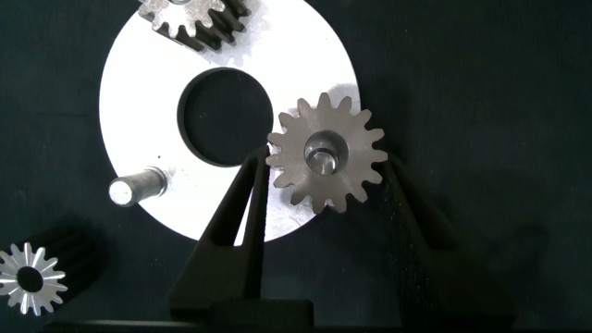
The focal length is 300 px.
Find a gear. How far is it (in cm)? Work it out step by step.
Position in the image: (327, 155)
Opposite edges: (271, 155), (382, 151)
Apparent size = √((382 − 271)² + (155 − 151)²) = 111 px
Real size ≈ 4.2 cm
Depth = focal length × real size / apparent size = 300 × 4.2 / 111 = 11.4 cm
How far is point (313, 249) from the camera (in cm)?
16.7
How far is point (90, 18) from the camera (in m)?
0.158
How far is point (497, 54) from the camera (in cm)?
14.4
